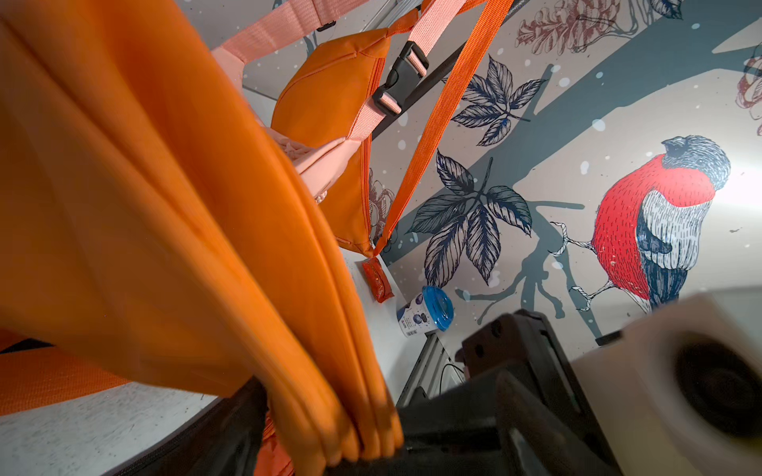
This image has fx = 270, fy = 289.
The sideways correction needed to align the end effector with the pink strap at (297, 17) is 9.7 centimetres to the left.
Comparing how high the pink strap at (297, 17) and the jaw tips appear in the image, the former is higher.
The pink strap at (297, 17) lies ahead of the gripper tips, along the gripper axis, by 33.4 centimetres.
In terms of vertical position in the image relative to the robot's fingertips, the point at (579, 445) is further down.
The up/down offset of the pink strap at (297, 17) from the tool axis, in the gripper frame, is 16.0 centimetres up.
